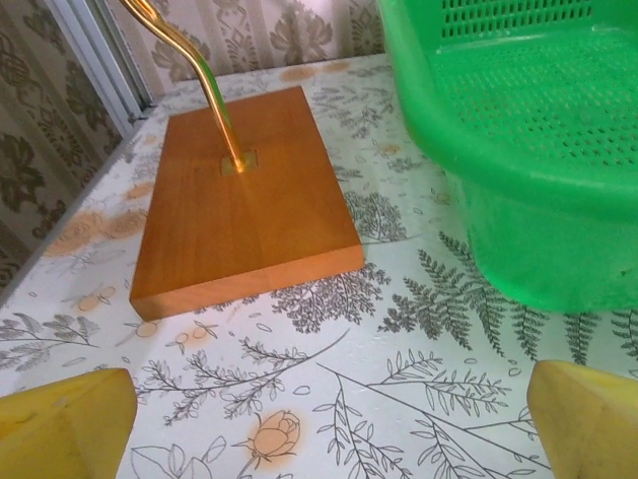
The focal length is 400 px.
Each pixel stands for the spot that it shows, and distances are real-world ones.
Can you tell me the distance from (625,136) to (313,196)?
0.202 metres

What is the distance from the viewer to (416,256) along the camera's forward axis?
0.209m

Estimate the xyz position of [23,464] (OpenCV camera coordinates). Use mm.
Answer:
(-48, 36, 64)

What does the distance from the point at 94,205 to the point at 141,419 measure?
0.188 meters

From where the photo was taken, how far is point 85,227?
0.913ft

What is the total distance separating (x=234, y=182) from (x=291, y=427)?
0.510 ft

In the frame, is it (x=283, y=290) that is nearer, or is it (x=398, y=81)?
(x=398, y=81)

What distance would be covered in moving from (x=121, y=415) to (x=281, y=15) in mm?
430

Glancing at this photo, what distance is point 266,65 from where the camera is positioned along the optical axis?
454 mm

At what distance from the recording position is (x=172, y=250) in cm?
21.7

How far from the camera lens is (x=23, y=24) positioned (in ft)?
1.182

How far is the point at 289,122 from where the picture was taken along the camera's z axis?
304mm

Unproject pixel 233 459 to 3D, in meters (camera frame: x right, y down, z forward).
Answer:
(-0.033, 0.085, 0.152)

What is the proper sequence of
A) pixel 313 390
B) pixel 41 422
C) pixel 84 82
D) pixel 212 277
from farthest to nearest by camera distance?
pixel 84 82
pixel 212 277
pixel 313 390
pixel 41 422

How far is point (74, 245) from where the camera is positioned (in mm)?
266

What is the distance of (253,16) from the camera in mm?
420

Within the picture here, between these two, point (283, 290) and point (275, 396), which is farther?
point (283, 290)
